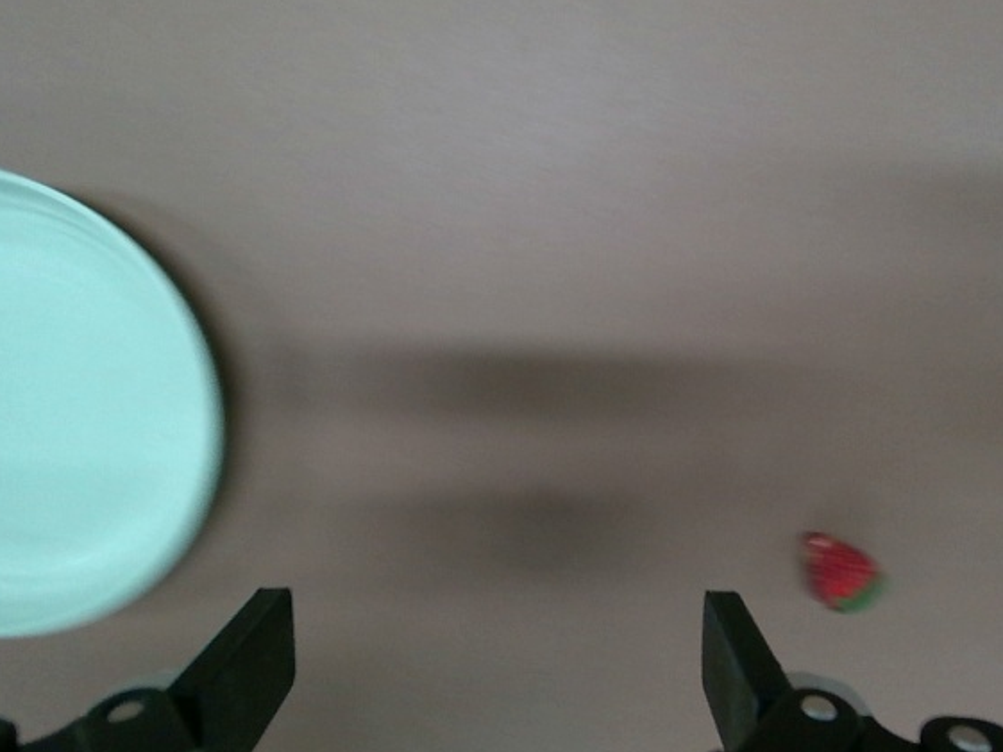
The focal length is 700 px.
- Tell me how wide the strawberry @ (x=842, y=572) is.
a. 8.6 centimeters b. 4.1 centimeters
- b.
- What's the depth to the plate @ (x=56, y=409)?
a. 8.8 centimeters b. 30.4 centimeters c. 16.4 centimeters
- b.
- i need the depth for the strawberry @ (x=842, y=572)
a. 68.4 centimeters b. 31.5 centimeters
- b.
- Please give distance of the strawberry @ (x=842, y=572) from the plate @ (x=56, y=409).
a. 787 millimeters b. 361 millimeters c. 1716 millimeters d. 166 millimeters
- b.
